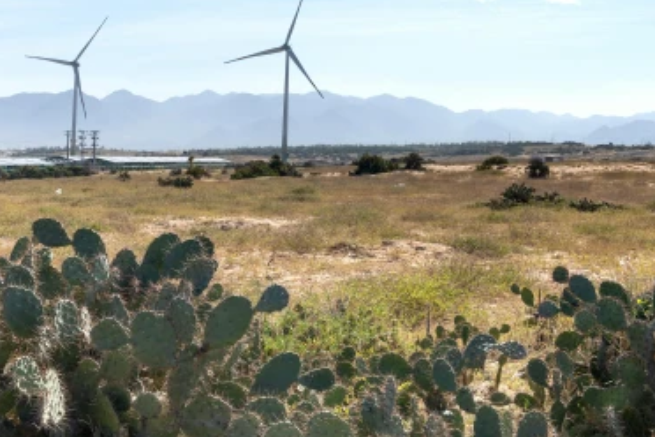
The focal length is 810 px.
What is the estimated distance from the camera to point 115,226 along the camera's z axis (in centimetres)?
1800

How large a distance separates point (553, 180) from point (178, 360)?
32.6 metres

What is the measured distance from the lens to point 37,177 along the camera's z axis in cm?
5305

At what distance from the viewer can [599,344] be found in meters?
5.10

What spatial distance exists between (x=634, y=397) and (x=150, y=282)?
2.72 m

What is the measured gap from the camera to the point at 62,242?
4449 mm

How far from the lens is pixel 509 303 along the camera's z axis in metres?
9.68

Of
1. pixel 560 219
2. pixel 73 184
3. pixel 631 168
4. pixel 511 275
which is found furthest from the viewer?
pixel 631 168

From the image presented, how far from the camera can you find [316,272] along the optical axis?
12241 mm

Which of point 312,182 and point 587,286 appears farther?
point 312,182

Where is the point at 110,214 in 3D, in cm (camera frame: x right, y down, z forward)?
(-547, -14, 2099)

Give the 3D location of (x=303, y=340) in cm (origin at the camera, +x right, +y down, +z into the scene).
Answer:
(-21, 117, 789)

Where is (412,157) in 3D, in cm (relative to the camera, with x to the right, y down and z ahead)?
(517, -366, 4801)

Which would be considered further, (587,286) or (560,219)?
(560,219)

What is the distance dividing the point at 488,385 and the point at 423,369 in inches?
70.8

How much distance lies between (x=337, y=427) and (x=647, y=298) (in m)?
4.40

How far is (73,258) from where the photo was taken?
395 centimetres

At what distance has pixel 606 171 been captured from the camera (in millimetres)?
39122

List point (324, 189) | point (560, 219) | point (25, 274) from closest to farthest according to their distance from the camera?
point (25, 274) → point (560, 219) → point (324, 189)

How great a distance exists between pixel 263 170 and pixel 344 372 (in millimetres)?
42093

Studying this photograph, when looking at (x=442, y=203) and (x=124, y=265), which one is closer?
(x=124, y=265)

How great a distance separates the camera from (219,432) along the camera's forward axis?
3324 mm

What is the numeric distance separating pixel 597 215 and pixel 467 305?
1109cm
